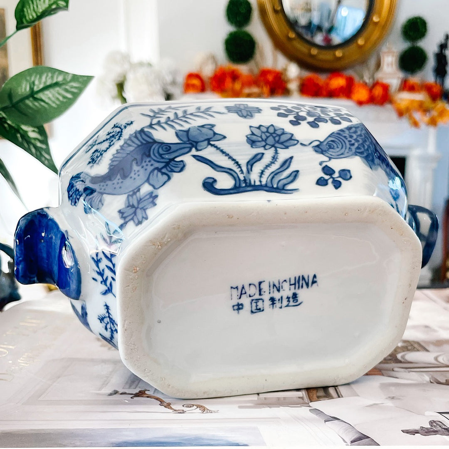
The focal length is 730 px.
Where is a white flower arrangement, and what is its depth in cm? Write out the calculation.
Position in the image: (138, 80)
Opposite edges: (97, 77), (181, 83)
Span in the image = √((181 − 97)² + (83 − 77)²) = 84 px
True span ≈ 28.8 cm
Distance from the camera = focal length × true span ÷ span in the image = 730 × 28.8 ÷ 84 = 250.3 cm
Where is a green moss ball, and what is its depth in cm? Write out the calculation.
Position in the image: (240, 46)
Opposite edges: (238, 29), (241, 63)
Span in the image = √((241 − 238)² + (63 − 29)²) = 34 px
True span ≈ 13.0 cm
Distance from the camera = focal length × true span ÷ span in the image = 730 × 13.0 ÷ 34 = 279.1 cm
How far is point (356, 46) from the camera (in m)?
2.90
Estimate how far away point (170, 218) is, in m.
1.02
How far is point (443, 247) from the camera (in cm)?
318.1
